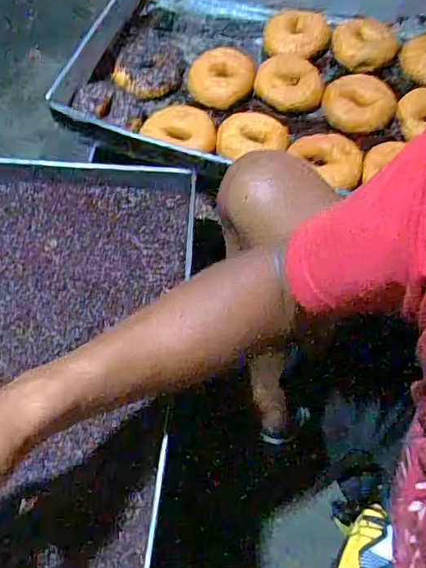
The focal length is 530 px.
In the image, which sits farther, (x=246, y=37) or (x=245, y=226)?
(x=246, y=37)

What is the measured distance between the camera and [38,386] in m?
0.348

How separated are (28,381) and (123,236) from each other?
0.290 meters

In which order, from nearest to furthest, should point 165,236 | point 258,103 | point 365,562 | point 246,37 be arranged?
point 365,562 → point 165,236 → point 258,103 → point 246,37

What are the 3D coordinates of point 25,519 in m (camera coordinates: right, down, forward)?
(-0.167, 0.211, 0.459)

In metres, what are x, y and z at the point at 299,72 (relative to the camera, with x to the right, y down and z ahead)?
(0.128, -0.315, 0.804)

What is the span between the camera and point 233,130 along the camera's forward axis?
74.6cm

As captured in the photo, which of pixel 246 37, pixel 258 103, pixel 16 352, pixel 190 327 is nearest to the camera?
pixel 190 327

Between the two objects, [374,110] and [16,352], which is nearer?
[16,352]

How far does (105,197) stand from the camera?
0.646 m

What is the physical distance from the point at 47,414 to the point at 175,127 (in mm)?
513

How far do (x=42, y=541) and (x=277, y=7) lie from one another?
2.784 feet

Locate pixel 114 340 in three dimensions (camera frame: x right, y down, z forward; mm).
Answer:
(-73, 42, 389)

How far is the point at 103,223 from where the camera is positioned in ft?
2.058

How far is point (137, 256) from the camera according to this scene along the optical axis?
60.3 centimetres

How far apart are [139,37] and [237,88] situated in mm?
194

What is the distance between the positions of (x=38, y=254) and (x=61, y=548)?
31.8cm

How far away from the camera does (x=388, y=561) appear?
1.596 feet

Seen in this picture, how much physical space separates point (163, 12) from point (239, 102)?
9.98 inches

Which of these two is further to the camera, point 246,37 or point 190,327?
point 246,37

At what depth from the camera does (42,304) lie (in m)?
0.579

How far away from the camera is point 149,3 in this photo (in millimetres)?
898

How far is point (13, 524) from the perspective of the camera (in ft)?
1.494
